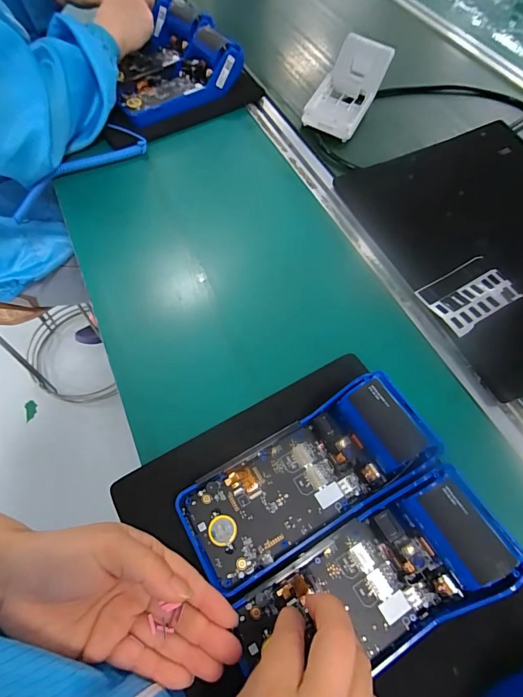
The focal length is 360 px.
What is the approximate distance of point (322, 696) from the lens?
163 millimetres

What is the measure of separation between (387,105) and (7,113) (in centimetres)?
53.8

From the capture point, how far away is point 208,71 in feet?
1.775

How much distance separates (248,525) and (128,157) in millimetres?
487

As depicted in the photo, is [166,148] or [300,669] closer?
[300,669]

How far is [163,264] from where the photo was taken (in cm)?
58.5

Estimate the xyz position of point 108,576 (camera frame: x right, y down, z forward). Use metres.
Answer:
(-0.091, 0.136, 0.207)

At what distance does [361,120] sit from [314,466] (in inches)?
20.55

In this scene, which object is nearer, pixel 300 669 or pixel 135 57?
pixel 300 669

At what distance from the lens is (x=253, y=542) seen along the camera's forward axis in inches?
10.20

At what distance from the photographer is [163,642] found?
218 millimetres

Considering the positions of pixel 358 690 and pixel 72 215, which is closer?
pixel 358 690

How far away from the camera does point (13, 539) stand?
21.3 centimetres

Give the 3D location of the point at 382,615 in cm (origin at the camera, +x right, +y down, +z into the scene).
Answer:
(8.2, 18.1, 23.9)

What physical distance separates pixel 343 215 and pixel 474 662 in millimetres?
441

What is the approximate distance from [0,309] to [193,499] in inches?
24.66

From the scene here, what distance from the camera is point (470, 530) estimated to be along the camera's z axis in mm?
227

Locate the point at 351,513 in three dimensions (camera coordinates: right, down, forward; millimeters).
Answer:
(66, 122, 263)

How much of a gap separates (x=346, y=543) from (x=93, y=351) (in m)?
1.141

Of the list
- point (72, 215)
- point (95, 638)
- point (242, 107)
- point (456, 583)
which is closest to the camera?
point (95, 638)

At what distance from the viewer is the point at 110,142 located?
0.507m

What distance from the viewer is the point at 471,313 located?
0.373 m

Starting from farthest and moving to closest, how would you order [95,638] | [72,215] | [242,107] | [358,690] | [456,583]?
[242,107], [72,215], [456,583], [95,638], [358,690]
